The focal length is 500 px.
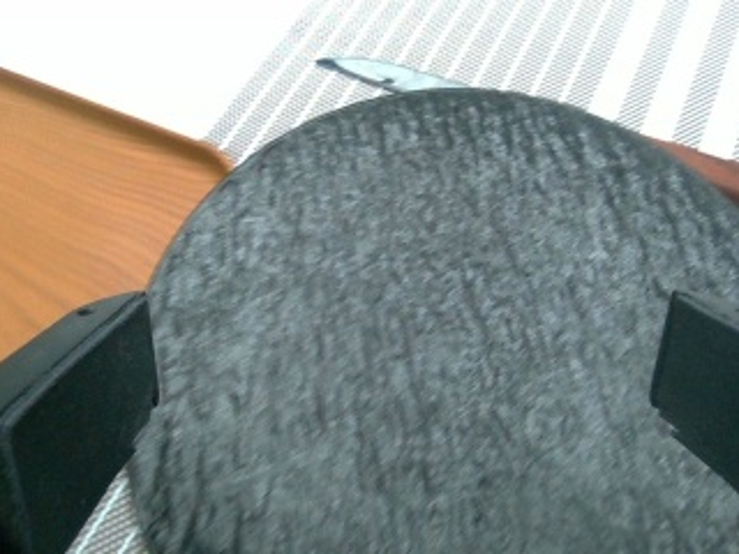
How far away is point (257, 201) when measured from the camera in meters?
0.18

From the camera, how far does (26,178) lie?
0.733 feet

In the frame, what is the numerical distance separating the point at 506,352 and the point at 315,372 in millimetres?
62

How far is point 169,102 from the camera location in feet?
0.78

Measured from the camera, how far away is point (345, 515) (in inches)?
5.66

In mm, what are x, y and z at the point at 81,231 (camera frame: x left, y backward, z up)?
(122, -208, 19)

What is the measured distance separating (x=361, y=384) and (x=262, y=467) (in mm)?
39

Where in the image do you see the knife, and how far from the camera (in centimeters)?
(719, 178), 18.4 centimeters

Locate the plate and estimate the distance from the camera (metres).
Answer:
(444,322), 0.168 metres

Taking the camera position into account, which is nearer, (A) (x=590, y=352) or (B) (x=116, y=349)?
(B) (x=116, y=349)

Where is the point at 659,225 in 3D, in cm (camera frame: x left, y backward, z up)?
(-9.6, -16.9, 1.7)

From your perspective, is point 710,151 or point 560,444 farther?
point 710,151

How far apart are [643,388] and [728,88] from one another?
14.6 centimetres

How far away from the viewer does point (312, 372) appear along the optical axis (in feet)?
0.54

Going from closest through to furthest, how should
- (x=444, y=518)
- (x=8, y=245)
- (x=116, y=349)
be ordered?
(x=116, y=349), (x=444, y=518), (x=8, y=245)

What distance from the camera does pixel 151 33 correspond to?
0.26m

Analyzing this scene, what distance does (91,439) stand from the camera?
69 millimetres

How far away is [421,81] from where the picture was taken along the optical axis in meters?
0.23

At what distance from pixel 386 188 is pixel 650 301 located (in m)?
0.10
